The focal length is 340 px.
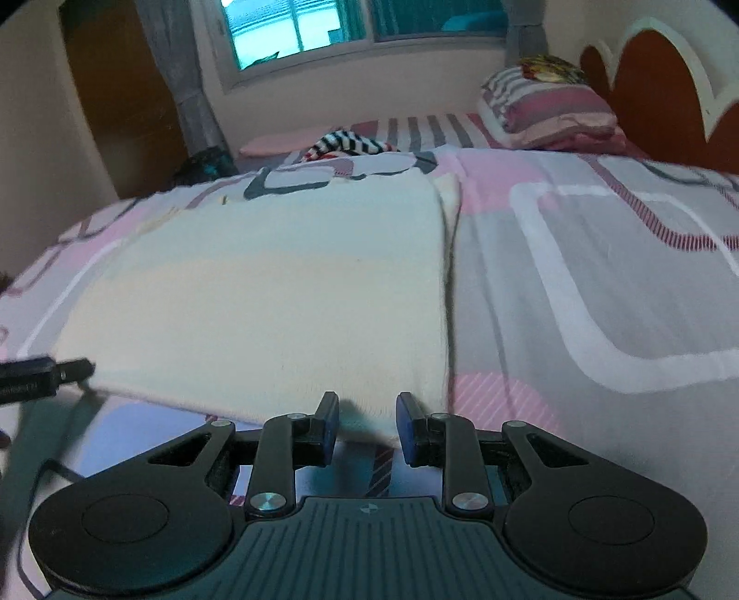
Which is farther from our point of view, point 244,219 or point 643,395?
point 244,219

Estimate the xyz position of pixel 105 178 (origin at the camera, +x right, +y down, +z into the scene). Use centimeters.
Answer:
(-202.5, -107.8, 188.7)

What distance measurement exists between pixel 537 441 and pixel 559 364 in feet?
0.335

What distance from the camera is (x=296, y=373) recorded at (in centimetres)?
18.7

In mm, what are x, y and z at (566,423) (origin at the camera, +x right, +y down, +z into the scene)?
(94, 50, 141)

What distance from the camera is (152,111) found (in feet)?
5.163

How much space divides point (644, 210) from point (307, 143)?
60.83 inches

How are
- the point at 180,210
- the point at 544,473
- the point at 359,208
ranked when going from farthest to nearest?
the point at 180,210, the point at 359,208, the point at 544,473

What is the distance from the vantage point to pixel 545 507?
0.167ft

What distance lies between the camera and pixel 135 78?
4.571 feet

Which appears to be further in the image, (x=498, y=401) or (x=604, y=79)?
(x=604, y=79)

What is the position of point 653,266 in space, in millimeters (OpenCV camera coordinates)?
(226, -42, 203)

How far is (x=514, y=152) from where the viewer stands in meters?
0.393

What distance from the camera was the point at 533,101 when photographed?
98.9 cm

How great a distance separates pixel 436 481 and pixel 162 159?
97.16 inches

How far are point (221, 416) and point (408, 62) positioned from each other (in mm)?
1918

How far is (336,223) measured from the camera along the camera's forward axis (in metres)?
0.297

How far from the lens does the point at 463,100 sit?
1543 mm

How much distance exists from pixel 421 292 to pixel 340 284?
5.6 centimetres

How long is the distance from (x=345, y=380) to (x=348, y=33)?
202.8cm

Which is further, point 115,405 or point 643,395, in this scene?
point 115,405

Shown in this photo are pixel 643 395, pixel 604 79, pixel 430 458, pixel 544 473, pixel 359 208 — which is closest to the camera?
pixel 544 473

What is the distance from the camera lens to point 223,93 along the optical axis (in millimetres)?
1575
